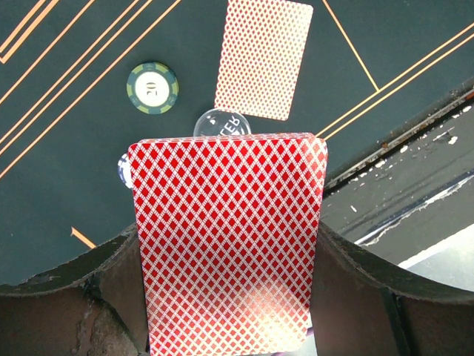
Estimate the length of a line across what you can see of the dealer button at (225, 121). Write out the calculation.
Physical span: about 4.4 cm
Opposite edges: (196, 123), (247, 121)
Span in pixels = sqrt((247 - 196)^2 + (123 - 121)^2) = 51 px
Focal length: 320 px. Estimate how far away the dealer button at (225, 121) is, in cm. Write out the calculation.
Depth = focal length * physical span / span in pixels = 320 * 4.4 / 51 = 27.6 cm
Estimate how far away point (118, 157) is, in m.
0.287
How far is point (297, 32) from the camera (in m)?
0.242
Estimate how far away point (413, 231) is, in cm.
32.3
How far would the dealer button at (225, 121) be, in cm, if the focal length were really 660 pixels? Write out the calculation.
Depth = focal length * physical span / span in pixels = 660 * 4.4 / 51 = 56.9 cm
